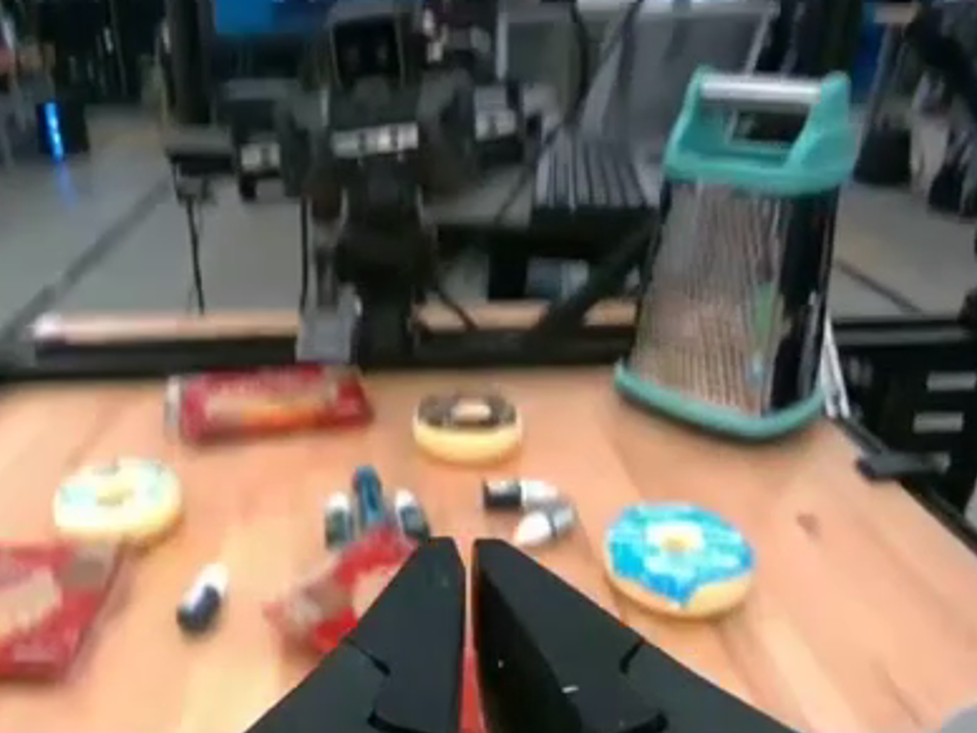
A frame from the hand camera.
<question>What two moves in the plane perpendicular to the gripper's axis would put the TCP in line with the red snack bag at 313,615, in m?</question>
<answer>0.050 to the left; 0.193 down</answer>
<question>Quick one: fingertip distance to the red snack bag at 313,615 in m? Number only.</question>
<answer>0.346</answer>
